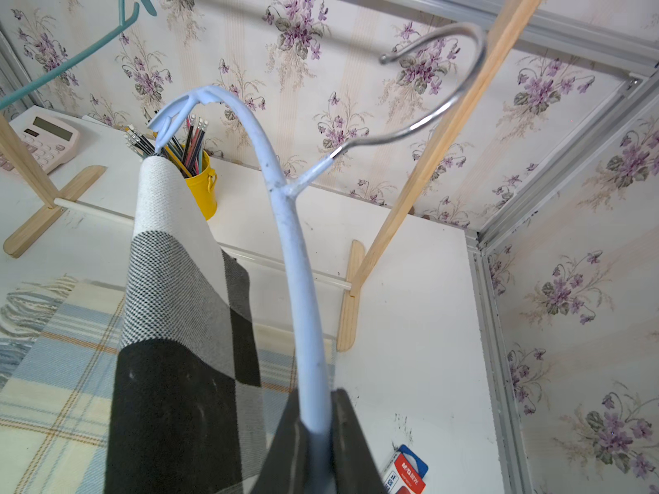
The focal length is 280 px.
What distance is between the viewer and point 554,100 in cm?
51.3

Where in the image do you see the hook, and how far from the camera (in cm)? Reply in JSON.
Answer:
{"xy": [481, 54], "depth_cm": 22.6}

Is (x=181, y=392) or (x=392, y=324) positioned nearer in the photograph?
(x=181, y=392)

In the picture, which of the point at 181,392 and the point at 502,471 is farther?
the point at 502,471

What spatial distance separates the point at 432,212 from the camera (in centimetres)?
74.0

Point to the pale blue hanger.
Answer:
(291,239)

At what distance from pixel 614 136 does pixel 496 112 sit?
187mm

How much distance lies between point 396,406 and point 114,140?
0.803 meters

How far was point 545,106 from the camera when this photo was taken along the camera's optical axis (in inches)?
20.60

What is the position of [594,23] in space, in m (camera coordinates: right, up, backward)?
(0.389, 0.308, -0.431)

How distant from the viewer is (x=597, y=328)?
1.513ft

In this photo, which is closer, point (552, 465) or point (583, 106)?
point (552, 465)

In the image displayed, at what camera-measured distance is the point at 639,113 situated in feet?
1.551

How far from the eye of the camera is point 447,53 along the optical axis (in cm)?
49.0

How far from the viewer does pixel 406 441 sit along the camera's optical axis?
43.2 cm

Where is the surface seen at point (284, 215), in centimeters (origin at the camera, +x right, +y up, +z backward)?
(-1.7, 1.1, -10.2)

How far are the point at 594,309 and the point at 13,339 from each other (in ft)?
2.936

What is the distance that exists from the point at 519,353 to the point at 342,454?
2.163 feet

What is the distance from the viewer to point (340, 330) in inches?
19.45
